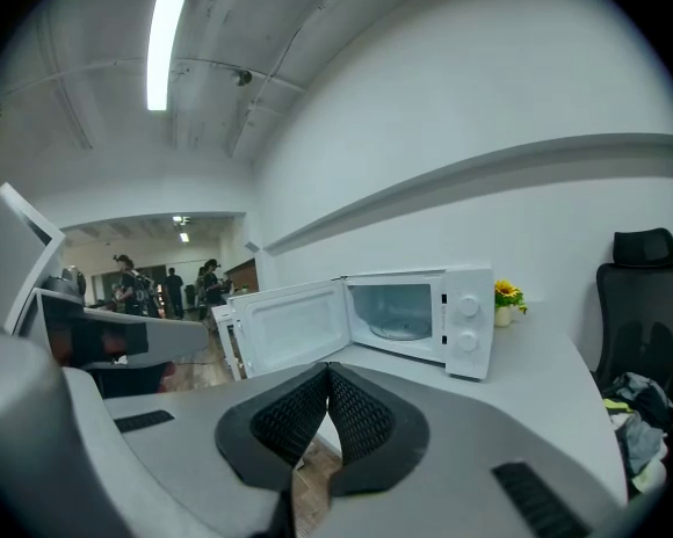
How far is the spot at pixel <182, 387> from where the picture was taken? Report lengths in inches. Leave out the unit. 50.3
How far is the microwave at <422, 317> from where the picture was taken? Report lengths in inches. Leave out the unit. 25.3
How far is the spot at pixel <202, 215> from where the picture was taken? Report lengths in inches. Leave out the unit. 87.6
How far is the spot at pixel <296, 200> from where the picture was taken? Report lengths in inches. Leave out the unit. 71.3
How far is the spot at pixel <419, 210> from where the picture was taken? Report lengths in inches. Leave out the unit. 41.2
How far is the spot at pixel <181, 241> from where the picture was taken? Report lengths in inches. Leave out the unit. 150.4
